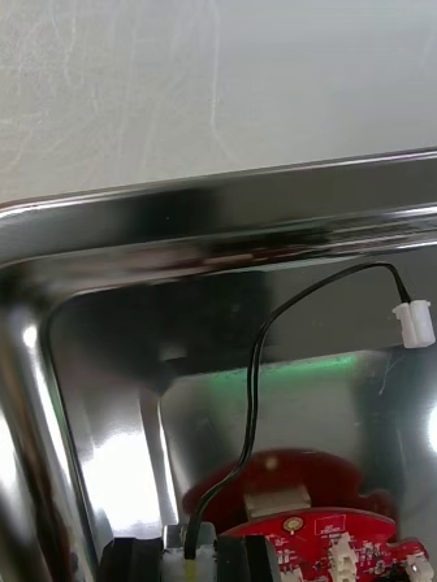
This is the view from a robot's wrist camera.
how far away is the point at (69, 116) from the camera in this shot
In cm, please. Just the number.
12.6
Estimate the distance that separates the white plug at (414, 322) and the point at (354, 165). In cm, please. Just the number.
5.7
nearer the camera? the white plug at (414, 322) or the point at (354, 165)
point at (354, 165)
Taking 30 cm as the threshold, is the point at (221, 3) beyond it from the camera? Reply YES or NO.
NO
Camera distance of the point at (52, 225), in cm? Just the number.
10.2
How much distance separates the camera from the point at (204, 35), in cm? Just the number.
12.5
How far off is the point at (350, 563) from whoever took this picture, in cm? Just the number.
15.0
I want to know how far the point at (223, 366) is from the camera. In cm, please. Just the number.
15.0
